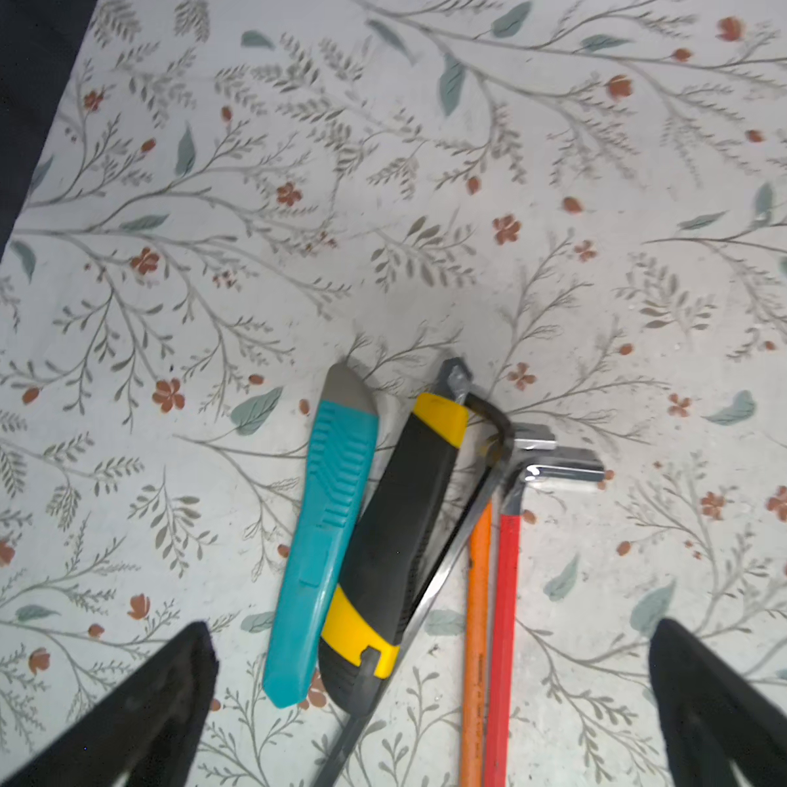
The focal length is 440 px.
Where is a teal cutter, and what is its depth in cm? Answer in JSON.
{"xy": [343, 435], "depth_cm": 22.7}
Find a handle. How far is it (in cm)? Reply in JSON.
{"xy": [374, 597], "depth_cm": 21.1}
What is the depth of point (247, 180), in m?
0.262
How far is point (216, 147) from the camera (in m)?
0.266
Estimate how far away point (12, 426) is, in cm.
24.9
